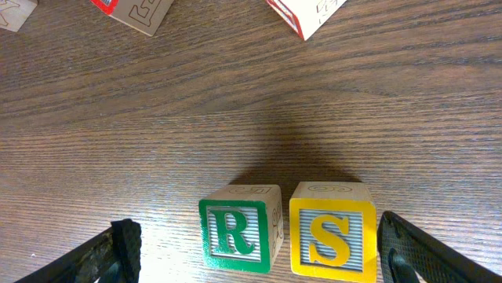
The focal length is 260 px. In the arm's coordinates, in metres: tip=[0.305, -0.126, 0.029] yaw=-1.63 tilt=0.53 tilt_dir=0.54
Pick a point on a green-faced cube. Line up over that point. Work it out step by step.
Green-faced cube: pixel (241, 209)
Where the gripper would land: (272, 205)
Offset right in the image ≈ -0.005 m
Offset up in the image ≈ 0.007 m
Image right, in the arm's axes = (cos(yaw), sin(yaw)) = (cos(-1.63), sin(-1.63)) = (-0.059, -0.998)
Image up, in the arm's axes = (-sin(yaw), cos(yaw)) = (0.998, -0.059)
Move = offset right × image right + offset up × image up = -0.005 × (-0.059, -0.998) + 0.007 × (0.998, -0.059) = (0.007, 0.005) m
Target = tip + move = (0.305, -0.126) + (0.007, 0.005) = (0.312, -0.121) m
Length of the move = √(0.007² + 0.005²) = 0.009 m
Lined up before moving (within 0.02 m)? 0.009 < 0.02, so yes
